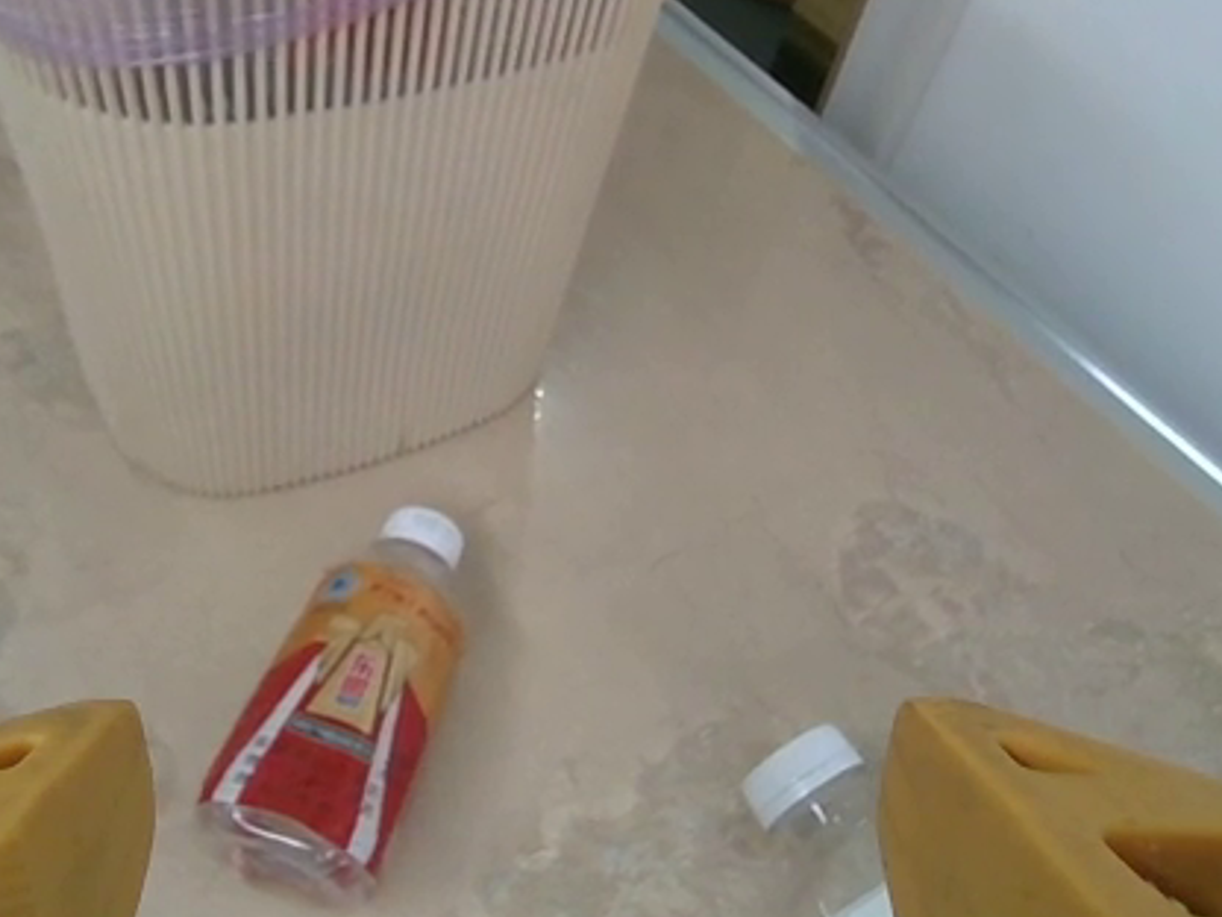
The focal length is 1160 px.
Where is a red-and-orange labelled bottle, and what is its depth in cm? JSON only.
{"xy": [339, 703], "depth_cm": 35.3}
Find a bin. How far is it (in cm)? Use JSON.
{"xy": [339, 224], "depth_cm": 35.7}
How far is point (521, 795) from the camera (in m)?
0.402
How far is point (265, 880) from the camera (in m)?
0.373
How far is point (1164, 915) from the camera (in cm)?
6.1
